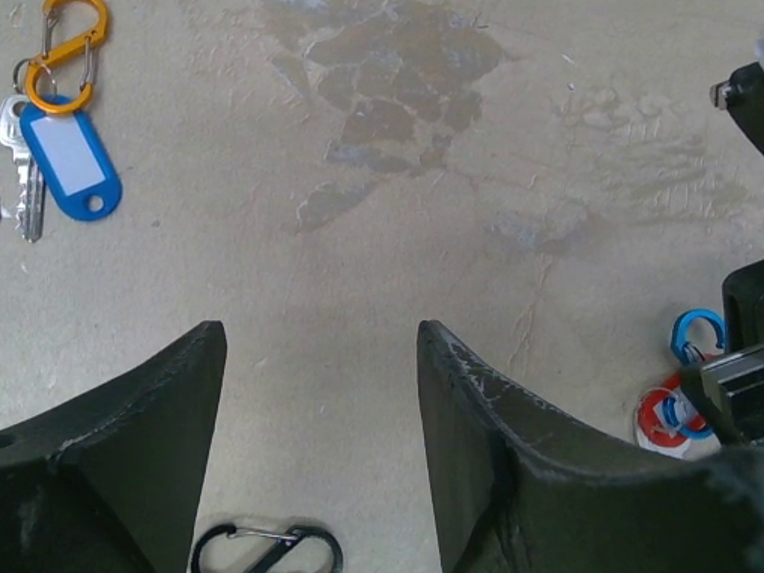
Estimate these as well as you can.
Would a rightward swipe starting at the blue tag @ (74, 158), as seen by the camera, head toward the black clip @ (266, 560)?
[A] no
[B] yes
Answer: [B]
If each half of the frame held a separate inventory, which half's inventory, right or left, would contain the blue tag @ (74, 158)?
[A] right
[B] left
Answer: [B]
If you faced the camera, which of your ears, left or right, would be farther from the slim silver key @ (26, 179)?
[A] left
[B] right
Answer: [A]
To slide the black clip @ (266, 560) until it touches the slim silver key @ (26, 179), which way, right or left, must the black clip @ (266, 560) be pushed as seen in the image?
[A] left
[B] right
Answer: [A]
Treating the picture as a map oriented with north at the top, which is further south: the orange clip @ (65, 50) or the black clip @ (266, 560)?
[A] the black clip
[B] the orange clip
Answer: [A]
If the gripper ignored the item closer to the image's top edge, which of the orange clip @ (65, 50) or the blue tag @ (74, 158) would it pick?
[A] the blue tag
[B] the orange clip
Answer: [A]
